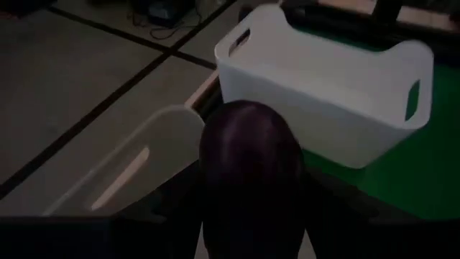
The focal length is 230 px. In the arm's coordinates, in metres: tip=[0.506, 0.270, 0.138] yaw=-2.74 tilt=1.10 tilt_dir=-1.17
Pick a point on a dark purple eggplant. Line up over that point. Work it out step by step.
Dark purple eggplant: pixel (248, 165)
Going straight down, the gripper lands at: (253, 172)
Gap right in the image ≈ -0.004 m
Gap up in the image ≈ -0.016 m, ignoring height (the point only appears above the landing spot because of the viewpoint)
Image right, in the arm's axes = (cos(yaw), sin(yaw)) = (cos(-2.74), sin(-2.74)) = (-0.920, -0.391)
Image up, in the arm's axes = (-sin(yaw), cos(yaw)) = (0.391, -0.920)
Move = gap right × image right + gap up × image up = -0.004 × (-0.920, -0.391) + (-0.016) × (0.391, -0.920) = (-0.003, 0.016) m
Target = tip + move = (0.506, 0.270) + (-0.003, 0.016) = (0.503, 0.286) m
Distance to move = √((-0.003)² + 0.016²) = 0.016 m
Lined up to begin with (within 0.02 m)? 0.016 < 0.02, so yes
